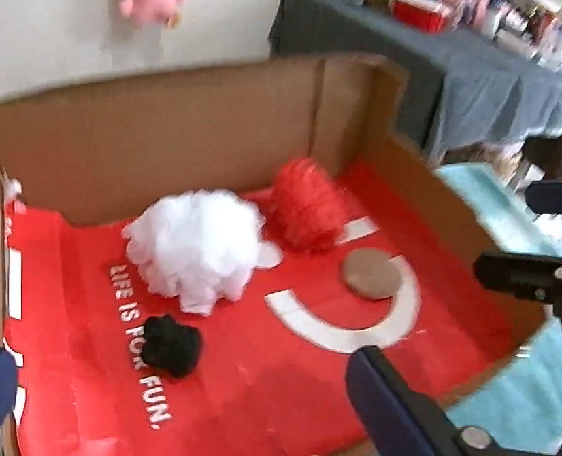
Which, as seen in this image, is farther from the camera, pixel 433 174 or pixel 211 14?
pixel 211 14

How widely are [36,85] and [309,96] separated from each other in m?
0.999

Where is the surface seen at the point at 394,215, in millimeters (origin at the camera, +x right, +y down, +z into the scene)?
(114, -13, 407)

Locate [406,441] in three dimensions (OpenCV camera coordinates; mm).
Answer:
(30, 45, 80)

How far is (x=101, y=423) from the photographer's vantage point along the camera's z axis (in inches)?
8.65

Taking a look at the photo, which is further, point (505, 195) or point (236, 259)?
point (505, 195)

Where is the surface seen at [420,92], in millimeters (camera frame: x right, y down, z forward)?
(302, -274, 807)

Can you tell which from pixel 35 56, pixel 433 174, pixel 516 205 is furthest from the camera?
pixel 35 56

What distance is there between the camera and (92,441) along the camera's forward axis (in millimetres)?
206

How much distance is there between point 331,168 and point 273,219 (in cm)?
9.7

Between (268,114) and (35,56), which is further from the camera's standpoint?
(35,56)

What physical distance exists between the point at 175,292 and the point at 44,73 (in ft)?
3.407

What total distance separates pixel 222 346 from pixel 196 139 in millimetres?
171

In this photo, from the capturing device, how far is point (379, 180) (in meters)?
0.427

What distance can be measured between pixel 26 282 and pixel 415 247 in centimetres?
33.3

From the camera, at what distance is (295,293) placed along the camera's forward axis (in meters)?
0.329

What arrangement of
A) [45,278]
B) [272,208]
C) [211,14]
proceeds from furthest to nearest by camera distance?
1. [211,14]
2. [272,208]
3. [45,278]

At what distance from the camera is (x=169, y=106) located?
1.013ft

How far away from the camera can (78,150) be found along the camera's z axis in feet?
0.962

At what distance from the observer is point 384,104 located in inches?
15.48

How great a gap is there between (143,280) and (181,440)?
12.6 centimetres

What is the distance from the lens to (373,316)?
326mm

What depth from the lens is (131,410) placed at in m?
0.236
